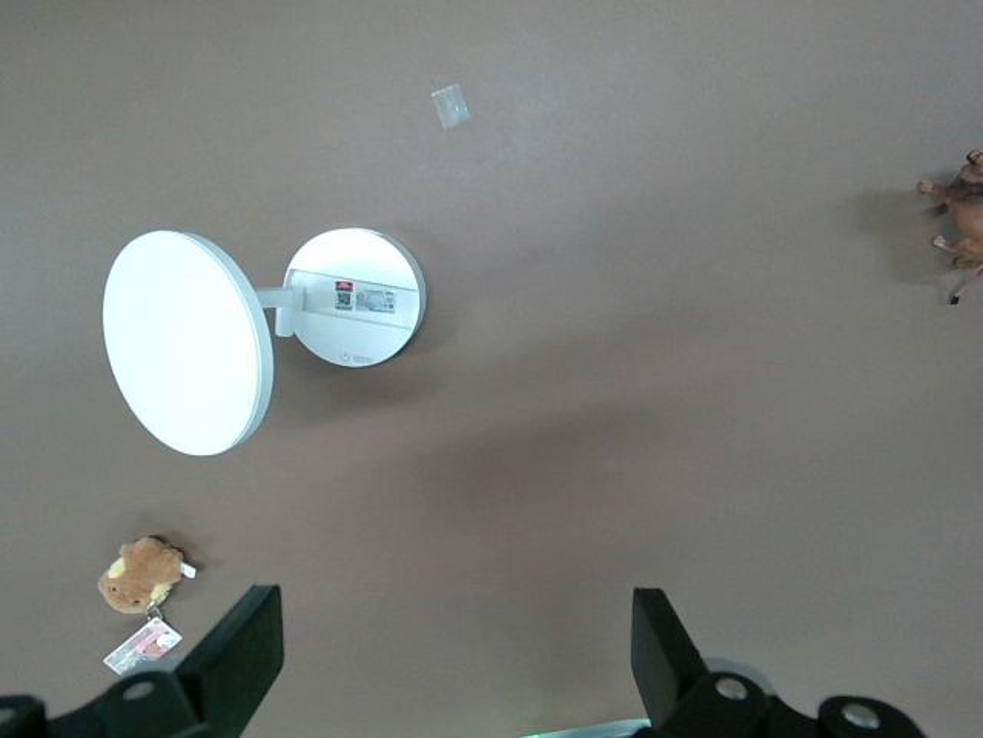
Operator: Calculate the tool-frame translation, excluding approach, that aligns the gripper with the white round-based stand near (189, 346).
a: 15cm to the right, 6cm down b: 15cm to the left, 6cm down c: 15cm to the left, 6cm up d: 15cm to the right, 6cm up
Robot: c
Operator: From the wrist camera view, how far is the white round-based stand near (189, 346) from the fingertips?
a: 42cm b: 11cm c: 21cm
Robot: c
